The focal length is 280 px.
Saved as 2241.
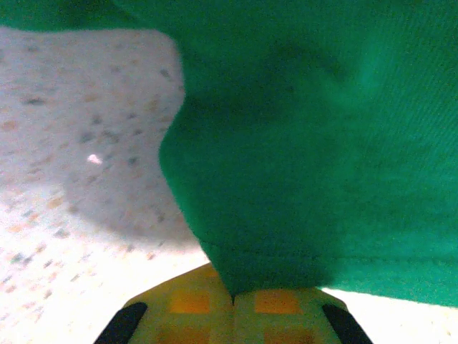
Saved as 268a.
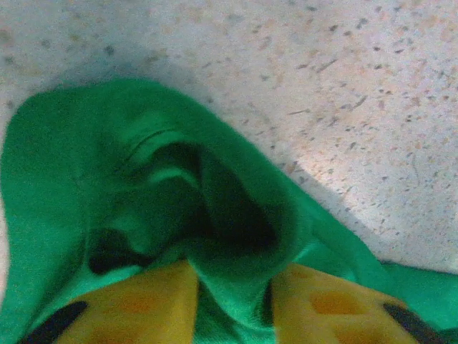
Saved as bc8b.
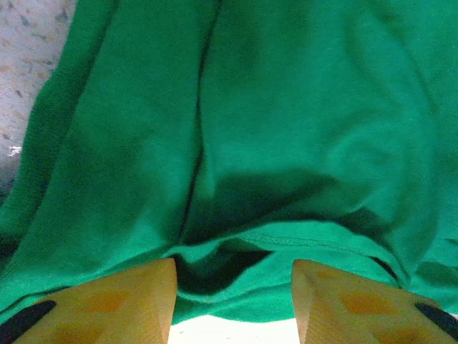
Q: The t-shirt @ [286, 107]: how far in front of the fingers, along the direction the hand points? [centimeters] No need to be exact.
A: 4 cm
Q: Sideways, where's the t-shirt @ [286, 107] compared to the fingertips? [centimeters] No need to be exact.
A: 2 cm right
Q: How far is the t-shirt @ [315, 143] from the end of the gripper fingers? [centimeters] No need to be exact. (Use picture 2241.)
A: 5 cm
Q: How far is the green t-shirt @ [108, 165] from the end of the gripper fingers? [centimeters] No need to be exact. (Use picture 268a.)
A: 5 cm
